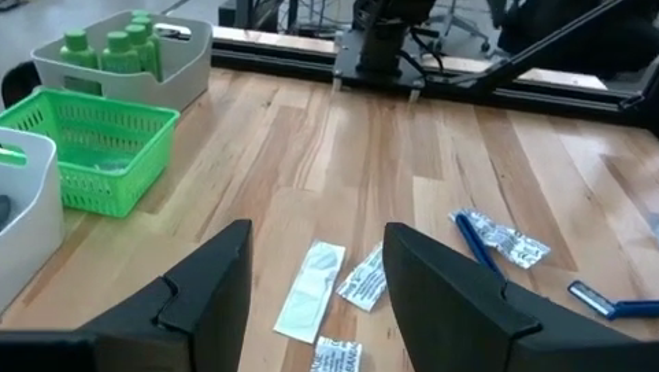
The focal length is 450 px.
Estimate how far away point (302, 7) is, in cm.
291.5
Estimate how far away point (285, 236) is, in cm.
37.6
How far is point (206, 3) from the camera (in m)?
3.799
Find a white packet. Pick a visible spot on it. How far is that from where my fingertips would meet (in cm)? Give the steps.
Where the fingertips would meet: pixel (320, 249), depth ≈ 11.0 cm
White packet: pixel (302, 313), depth ≈ 31.1 cm
Ahead = object depth - fingertip depth = 31.1 - 11.0 = 20.1 cm
Right of the fingertips ≈ 0.6 cm
Down from the fingertips ≈ 8.1 cm
Total distance = sqrt(ahead^2 + right^2 + down^2) = sqrt(20.1^2 + 0.6^2 + 8.1^2) = 21.7 cm
